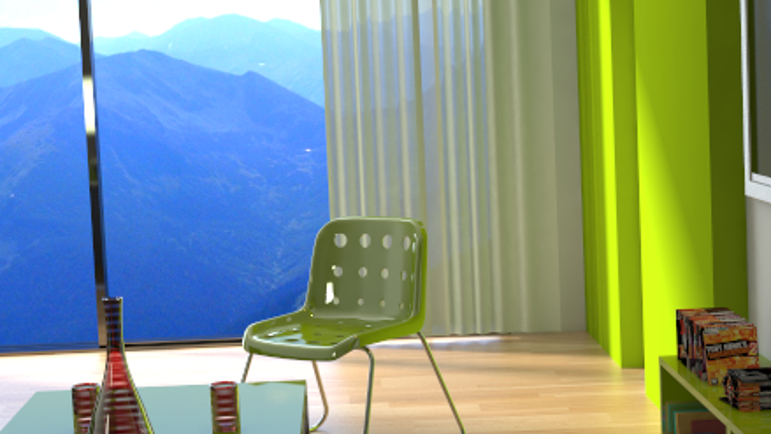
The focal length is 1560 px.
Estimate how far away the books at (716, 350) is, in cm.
429.5
